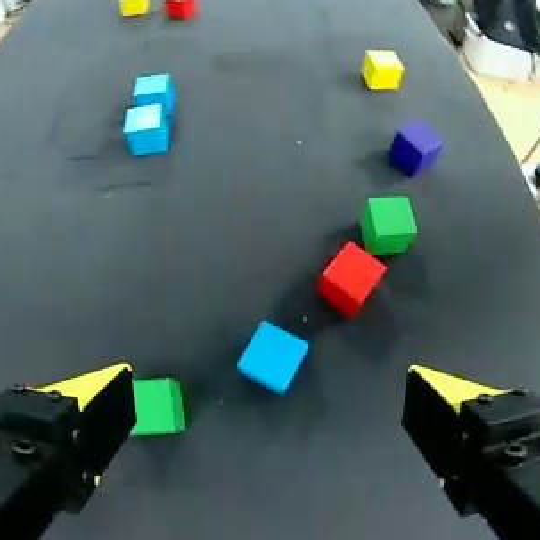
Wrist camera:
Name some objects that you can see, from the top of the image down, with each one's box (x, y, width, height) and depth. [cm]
1. yellow cube: [362, 50, 43, 41], 32.6 cm
2. blue cube: [134, 73, 42, 45], 30.8 cm
3. blue cube: [123, 103, 48, 54], 28.4 cm
4. purple cube: [389, 121, 53, 55], 27.4 cm
5. green cube: [360, 196, 57, 59], 23.8 cm
6. red cube: [317, 242, 70, 77], 22.1 cm
7. blue cube: [237, 321, 71, 73], 19.8 cm
8. green cube: [132, 378, 53, 57], 18.4 cm

